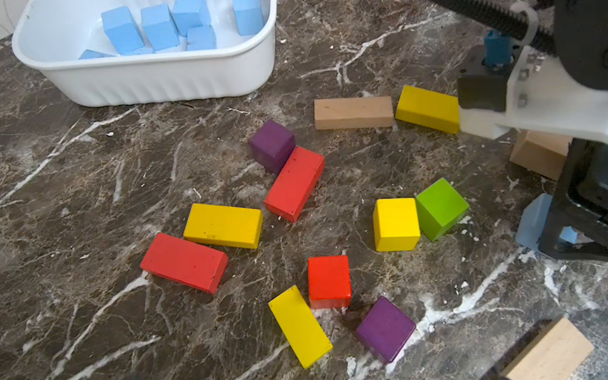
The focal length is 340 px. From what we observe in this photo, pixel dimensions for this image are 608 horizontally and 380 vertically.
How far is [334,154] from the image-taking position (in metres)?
0.321

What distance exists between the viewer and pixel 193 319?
261 millimetres

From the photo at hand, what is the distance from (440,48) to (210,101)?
256 millimetres

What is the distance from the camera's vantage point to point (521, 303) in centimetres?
24.8

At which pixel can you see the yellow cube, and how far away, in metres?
(395, 224), 0.252 metres

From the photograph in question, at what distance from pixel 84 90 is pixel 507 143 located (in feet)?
1.327

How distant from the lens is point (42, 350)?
0.260 m

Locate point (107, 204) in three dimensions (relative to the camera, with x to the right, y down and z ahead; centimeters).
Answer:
(-17.7, 1.3, 31.5)

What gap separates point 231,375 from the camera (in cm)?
24.1

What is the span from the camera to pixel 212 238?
0.906 feet

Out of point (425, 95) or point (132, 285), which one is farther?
point (425, 95)

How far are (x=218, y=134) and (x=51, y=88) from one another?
205mm

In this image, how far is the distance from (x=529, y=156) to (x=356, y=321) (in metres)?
0.200

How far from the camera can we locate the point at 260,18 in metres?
0.390

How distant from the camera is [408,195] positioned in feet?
0.971

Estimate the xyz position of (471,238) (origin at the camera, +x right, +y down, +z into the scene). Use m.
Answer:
(0.138, 0.038, 0.274)

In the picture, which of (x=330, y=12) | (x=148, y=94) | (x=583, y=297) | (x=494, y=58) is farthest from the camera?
(x=330, y=12)

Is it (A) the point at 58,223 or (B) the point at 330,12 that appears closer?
(A) the point at 58,223
